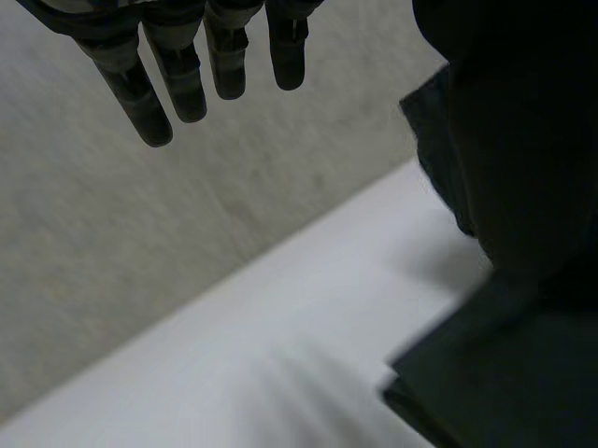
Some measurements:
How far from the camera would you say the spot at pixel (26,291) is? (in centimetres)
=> 58.8 centimetres
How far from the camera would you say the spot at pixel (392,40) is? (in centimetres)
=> 83.4 centimetres
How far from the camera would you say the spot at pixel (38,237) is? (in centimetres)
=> 58.9 centimetres
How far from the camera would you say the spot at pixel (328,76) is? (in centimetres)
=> 77.6 centimetres
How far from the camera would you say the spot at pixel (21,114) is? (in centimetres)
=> 56.8 centimetres
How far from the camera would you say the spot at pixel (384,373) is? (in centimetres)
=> 33.3 centimetres
